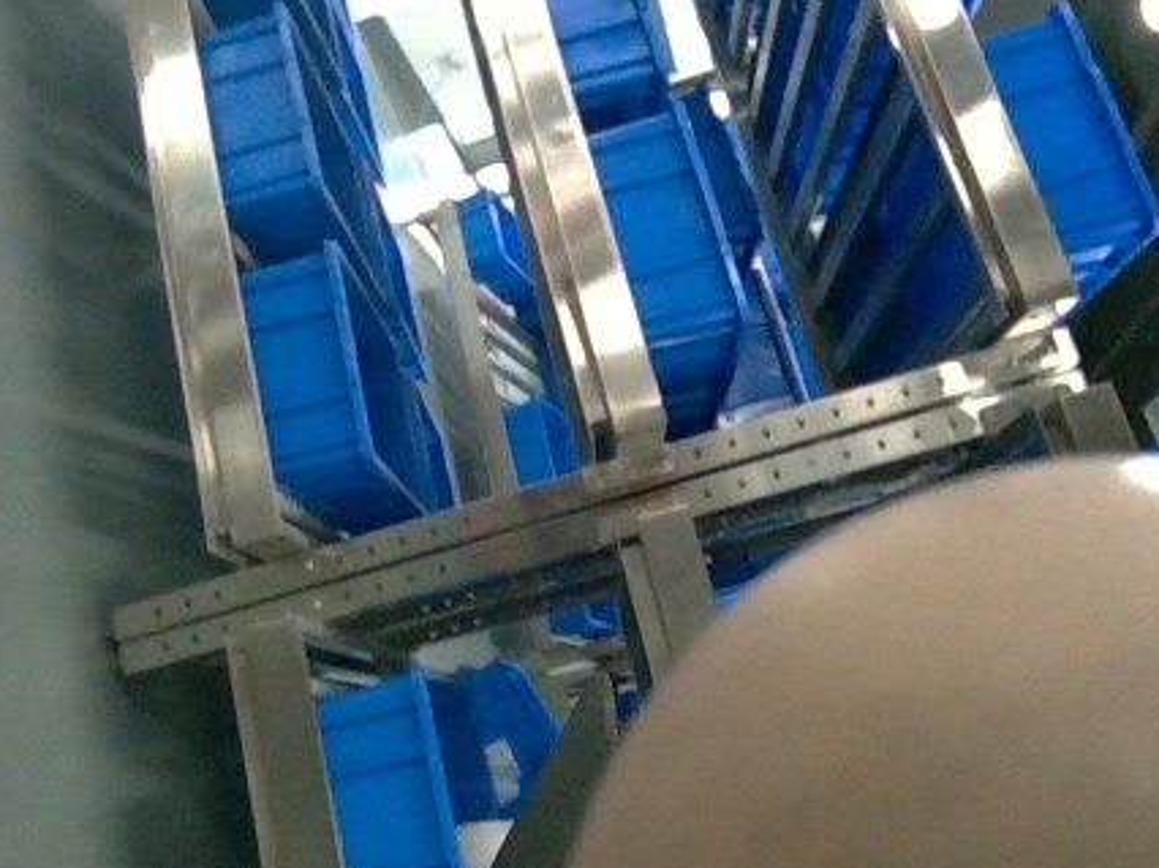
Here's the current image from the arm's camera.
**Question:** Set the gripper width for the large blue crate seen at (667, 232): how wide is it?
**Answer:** About 0.14 m.

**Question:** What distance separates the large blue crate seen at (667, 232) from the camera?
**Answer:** About 1.47 m.

